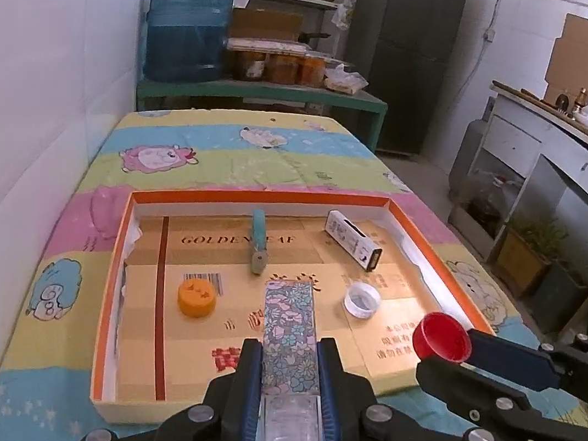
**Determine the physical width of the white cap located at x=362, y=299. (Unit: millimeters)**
32 millimeters

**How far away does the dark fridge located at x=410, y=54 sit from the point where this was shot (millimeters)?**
1729 millimeters

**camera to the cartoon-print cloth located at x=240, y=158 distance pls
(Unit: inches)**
19.3 inches

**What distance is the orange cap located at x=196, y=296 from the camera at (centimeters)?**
24.2 centimeters

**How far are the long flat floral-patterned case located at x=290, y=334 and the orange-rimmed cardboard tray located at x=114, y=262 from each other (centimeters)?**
18.3 centimeters

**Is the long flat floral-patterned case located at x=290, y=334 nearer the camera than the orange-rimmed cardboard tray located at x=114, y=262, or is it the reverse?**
the long flat floral-patterned case

